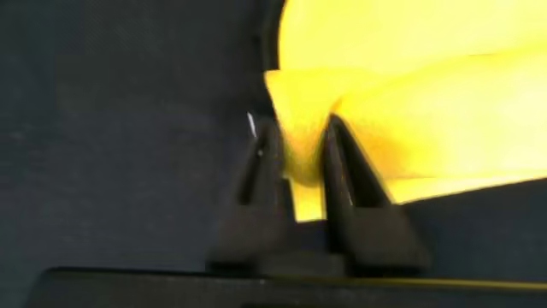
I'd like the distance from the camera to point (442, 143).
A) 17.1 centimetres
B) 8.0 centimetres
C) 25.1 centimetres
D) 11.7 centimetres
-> A
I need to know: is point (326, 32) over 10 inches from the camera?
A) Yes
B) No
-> B
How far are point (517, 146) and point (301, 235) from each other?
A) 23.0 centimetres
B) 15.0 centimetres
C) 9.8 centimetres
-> B
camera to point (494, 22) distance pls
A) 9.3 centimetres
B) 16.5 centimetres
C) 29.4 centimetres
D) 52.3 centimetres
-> B
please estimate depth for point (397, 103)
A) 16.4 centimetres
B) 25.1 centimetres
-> A
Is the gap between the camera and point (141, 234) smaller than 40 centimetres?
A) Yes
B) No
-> A
